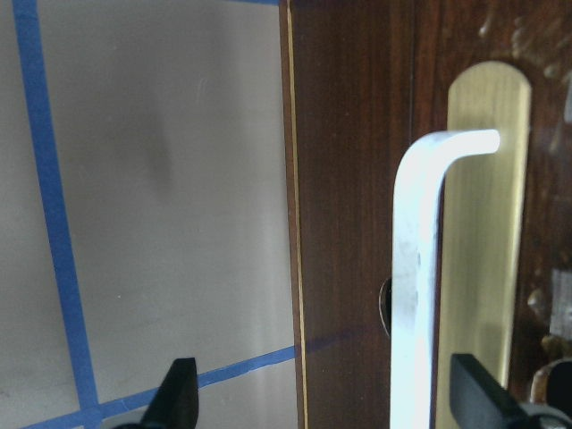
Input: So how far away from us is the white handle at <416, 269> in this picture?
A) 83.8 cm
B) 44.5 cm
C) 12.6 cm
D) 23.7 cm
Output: C
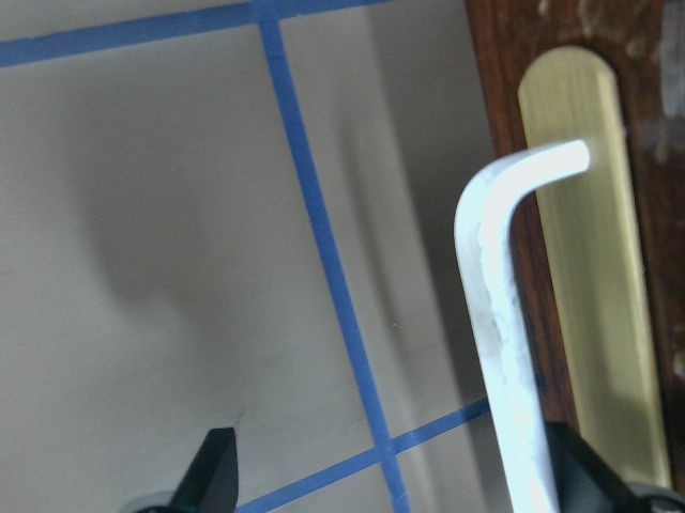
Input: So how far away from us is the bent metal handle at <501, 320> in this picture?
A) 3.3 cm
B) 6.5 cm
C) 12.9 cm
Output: C
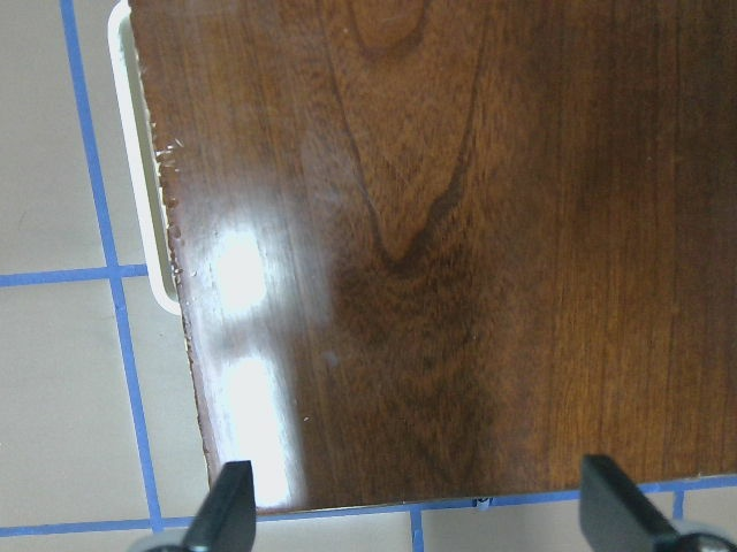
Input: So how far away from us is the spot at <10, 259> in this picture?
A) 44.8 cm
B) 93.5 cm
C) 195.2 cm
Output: A
